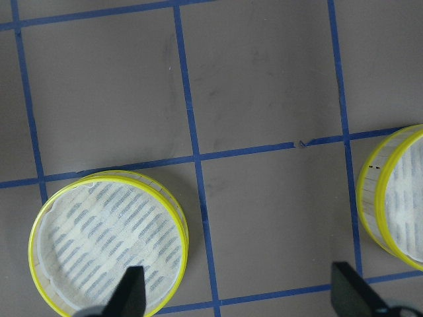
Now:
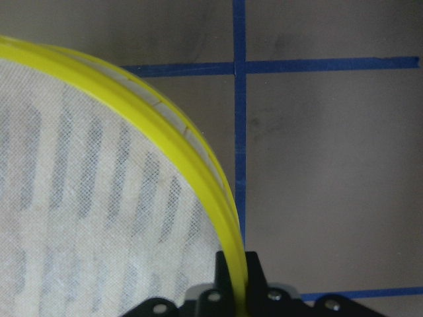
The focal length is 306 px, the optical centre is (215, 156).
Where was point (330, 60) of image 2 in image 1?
[244, 149]
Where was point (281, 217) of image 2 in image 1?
[233, 242]
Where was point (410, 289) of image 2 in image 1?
[328, 286]
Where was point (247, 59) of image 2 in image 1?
[200, 153]
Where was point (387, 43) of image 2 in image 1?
[274, 137]
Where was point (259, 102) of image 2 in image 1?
[209, 174]
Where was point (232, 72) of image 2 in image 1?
[193, 161]
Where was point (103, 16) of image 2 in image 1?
[124, 139]
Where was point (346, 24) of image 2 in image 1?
[249, 130]
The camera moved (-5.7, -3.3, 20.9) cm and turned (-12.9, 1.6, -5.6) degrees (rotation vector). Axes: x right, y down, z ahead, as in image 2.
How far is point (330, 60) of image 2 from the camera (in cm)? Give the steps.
In image 1: (244, 149)
Lens distortion: small
Without the rotation = (244, 149) rotated by (12.9, -1.6, 5.6) degrees = (240, 81)
Disparity in x = 240 - 330 = -90 px
Pixels from centre = 240 - 215 = 25 px
Depth = (focal length * move right - pixels from centre * move ahead) / disparity = (306 * (-5.7) - 25 * 20.9) / (-90) = (-1744.2 - 522.5) / (-90) = -2266.7 / (-90) = 25.2 cm
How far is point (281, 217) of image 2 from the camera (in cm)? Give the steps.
In image 1: (233, 242)
Lens distortion: small
Without the rotation = (233, 242) rotated by (12.9, -1.6, 5.6) degrees = (219, 172)
Disparity in x = 219 - 281 = -62 px
Pixels from centre = 219 - 215 = 4 px
Depth = (focal length * move right - pixels from centre * move ahead) / disparity = (306 * (-5.7) - 4 * 20.9) / (-62) = (-1744.2 - 83.6) / (-62) = -1827.8 / (-62) = 29.5 cm
